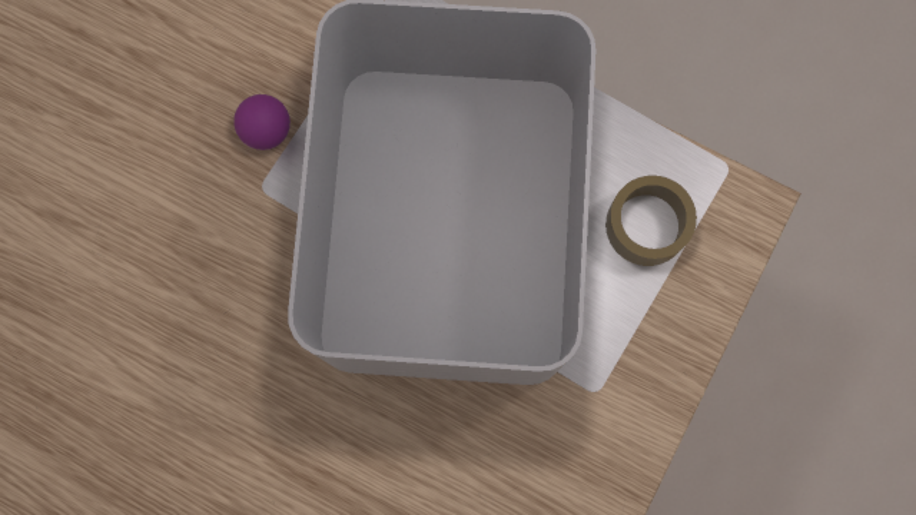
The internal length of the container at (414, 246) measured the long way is 14.5 inches.
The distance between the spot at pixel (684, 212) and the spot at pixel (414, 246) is 12.7 inches.
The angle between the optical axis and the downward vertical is 11 deg.
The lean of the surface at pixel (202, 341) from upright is 90 deg.
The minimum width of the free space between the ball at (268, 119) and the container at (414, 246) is 2.1 inches.
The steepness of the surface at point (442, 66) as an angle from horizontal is 90 deg.
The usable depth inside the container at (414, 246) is 7.8 inches.
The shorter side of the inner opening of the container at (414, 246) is 11.2 inches.
